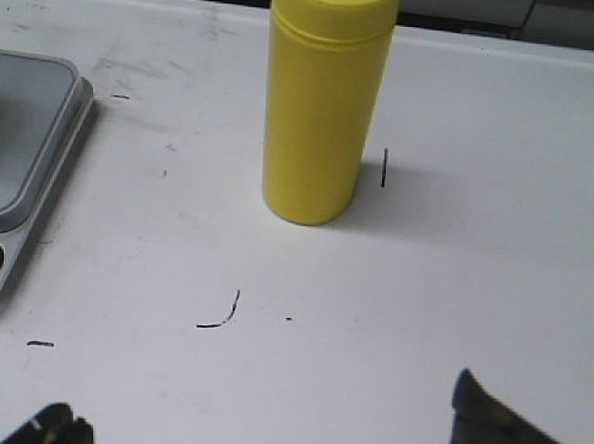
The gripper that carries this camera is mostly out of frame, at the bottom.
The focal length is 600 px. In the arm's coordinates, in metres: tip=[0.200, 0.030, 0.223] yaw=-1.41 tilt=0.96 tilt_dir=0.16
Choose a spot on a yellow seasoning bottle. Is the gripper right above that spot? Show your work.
Yellow seasoning bottle: at (328, 40)
Where the gripper would land: below the image
Error right in the image ≈ 0.032 m
Error up in the image ≈ 0.214 m
Image right, in the arm's axes = (cos(yaw), sin(yaw)) = (cos(-1.41), sin(-1.41)) = (0.160, -0.987)
Image up, in the arm's axes = (-sin(yaw), cos(yaw)) = (0.987, 0.160)
Move = error right · image right + error up · image up = 0.032 · (0.160, -0.987) + 0.214 · (0.987, 0.160) = (0.216, 0.003) m
Goal = tip + move = (0.200, 0.030) + (0.216, 0.003) = (0.416, 0.033) m
Distance to move = √(0.216² + 0.003²) = 0.216 m
Lined up (within 0.02 m)? 0.216 ≥ 0.02, so no
